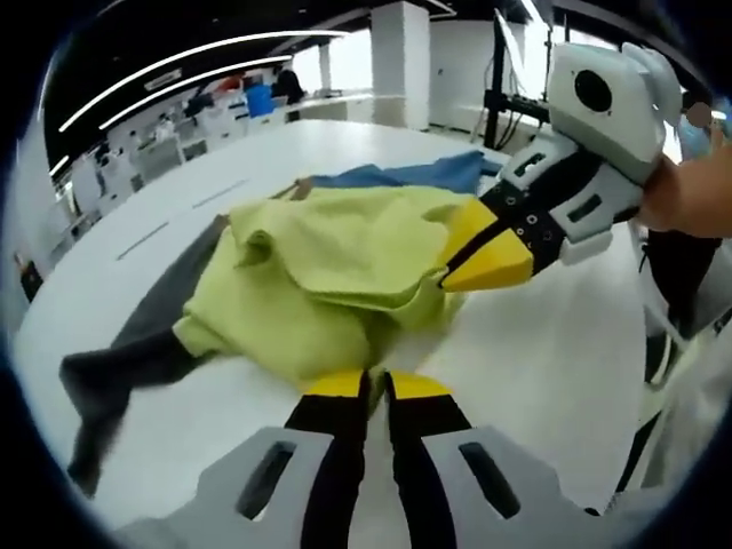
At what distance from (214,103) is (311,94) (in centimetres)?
266.6

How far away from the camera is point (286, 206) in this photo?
5.51 inches

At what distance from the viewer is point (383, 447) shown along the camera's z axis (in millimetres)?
91

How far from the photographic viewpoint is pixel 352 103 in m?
2.34

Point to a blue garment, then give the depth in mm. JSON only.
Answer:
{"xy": [423, 174], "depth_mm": 307}

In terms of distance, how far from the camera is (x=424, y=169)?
1.050ft

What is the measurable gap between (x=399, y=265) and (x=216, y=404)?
0.15 metres

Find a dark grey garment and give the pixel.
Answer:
(137,343)

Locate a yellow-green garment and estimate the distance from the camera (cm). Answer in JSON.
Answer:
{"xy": [332, 263], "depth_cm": 14.1}

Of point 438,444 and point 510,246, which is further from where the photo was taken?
point 510,246

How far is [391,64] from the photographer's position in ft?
9.69

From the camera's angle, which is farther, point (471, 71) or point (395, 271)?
point (471, 71)

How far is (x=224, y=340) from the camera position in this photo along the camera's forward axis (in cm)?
12.4

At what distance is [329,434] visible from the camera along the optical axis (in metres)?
0.06

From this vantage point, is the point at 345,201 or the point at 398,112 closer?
the point at 345,201

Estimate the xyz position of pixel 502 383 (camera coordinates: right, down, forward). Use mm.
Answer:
(68, 62, 108)

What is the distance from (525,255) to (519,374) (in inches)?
2.70

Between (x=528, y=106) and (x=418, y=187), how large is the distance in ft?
1.59

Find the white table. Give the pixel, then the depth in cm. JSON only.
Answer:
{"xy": [549, 366], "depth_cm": 11.0}

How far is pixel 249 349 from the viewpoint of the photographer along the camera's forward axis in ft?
0.37

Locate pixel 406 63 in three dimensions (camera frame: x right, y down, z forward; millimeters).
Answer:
(486, -3285, 2817)
